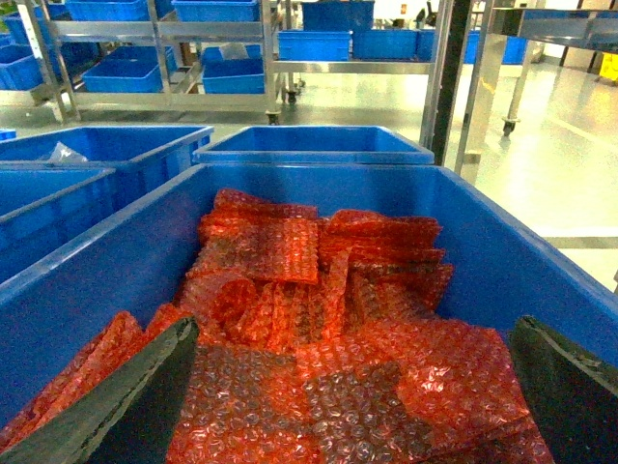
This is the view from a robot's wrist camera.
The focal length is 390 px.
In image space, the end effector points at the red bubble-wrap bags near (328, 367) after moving down.
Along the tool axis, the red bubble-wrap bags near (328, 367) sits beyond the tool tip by 11.5 cm.
